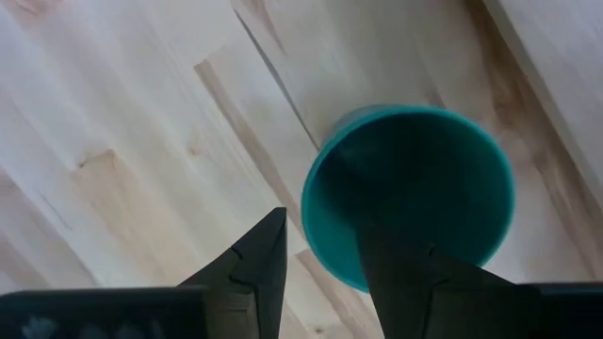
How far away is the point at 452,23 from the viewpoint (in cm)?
18.6

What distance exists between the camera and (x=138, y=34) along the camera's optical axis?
0.201 metres

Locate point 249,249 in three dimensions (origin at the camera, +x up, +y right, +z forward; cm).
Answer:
(-1.9, -1.2, 7.2)

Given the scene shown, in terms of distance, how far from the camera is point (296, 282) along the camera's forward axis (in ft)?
0.816

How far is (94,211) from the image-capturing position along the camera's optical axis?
243 millimetres

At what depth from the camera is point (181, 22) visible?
0.197 metres

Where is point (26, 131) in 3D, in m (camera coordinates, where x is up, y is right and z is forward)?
(0.029, -0.205, 0.227)

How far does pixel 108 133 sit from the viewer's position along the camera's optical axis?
0.730 feet

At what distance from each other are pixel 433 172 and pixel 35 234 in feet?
1.027

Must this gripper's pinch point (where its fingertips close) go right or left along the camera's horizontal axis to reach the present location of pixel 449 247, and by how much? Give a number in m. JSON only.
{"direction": "right", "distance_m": 0.055}

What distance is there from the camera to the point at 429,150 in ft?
0.594

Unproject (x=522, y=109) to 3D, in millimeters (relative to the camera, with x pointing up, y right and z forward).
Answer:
(39, 145, 197)

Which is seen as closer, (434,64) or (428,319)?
(428,319)

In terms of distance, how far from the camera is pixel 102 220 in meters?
0.245

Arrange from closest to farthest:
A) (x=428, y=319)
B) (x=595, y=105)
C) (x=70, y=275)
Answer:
(x=428, y=319) → (x=595, y=105) → (x=70, y=275)

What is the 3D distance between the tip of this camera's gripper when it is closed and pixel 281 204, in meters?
0.123

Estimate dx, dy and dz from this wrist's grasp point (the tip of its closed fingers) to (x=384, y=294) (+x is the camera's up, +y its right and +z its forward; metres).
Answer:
(-0.015, 0.012, -0.027)

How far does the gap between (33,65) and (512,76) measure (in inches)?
12.68

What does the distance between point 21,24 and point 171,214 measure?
16.2 cm

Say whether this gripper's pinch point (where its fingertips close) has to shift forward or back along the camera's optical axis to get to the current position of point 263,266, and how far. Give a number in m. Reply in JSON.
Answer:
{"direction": "back", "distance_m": 0.045}

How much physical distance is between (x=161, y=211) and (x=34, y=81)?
0.417ft

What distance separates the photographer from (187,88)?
209mm

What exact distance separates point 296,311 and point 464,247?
0.561 ft

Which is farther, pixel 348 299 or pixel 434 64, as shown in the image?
pixel 348 299

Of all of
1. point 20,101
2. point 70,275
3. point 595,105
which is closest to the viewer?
point 595,105

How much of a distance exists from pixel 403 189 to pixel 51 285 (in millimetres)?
309

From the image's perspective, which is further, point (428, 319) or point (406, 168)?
point (406, 168)
